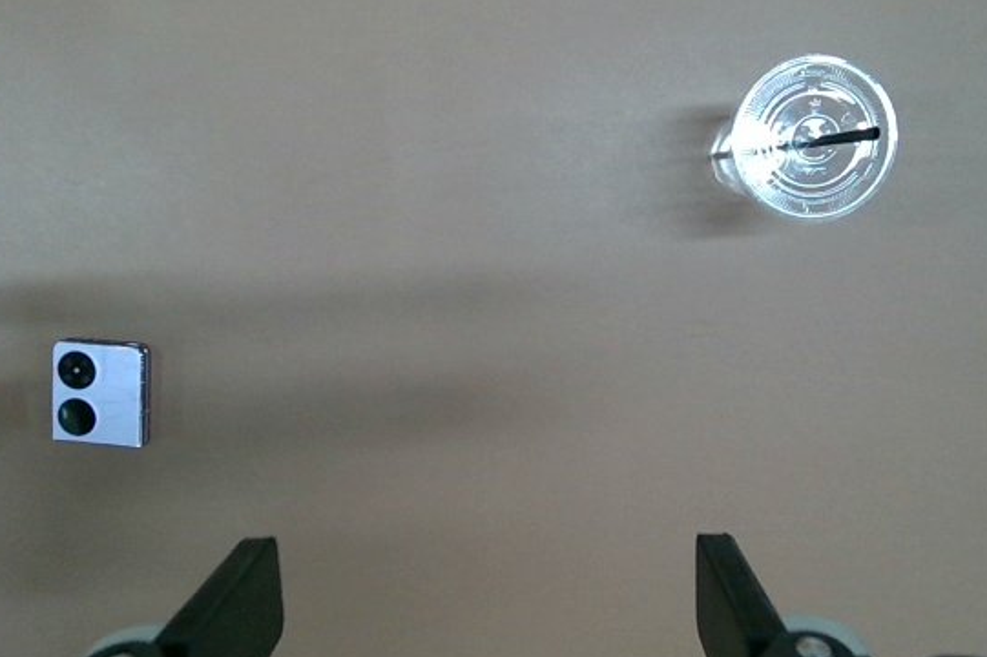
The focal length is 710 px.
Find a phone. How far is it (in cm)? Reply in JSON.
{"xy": [101, 395], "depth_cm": 57.2}
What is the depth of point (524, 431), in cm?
58.1
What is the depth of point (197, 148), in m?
0.56
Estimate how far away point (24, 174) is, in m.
0.57
